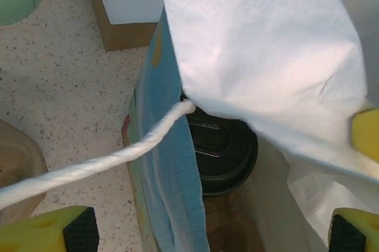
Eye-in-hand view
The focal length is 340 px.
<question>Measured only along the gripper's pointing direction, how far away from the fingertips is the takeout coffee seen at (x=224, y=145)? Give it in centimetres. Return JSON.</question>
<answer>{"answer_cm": 15.5}</answer>
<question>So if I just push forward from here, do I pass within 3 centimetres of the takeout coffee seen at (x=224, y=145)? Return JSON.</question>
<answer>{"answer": false}</answer>
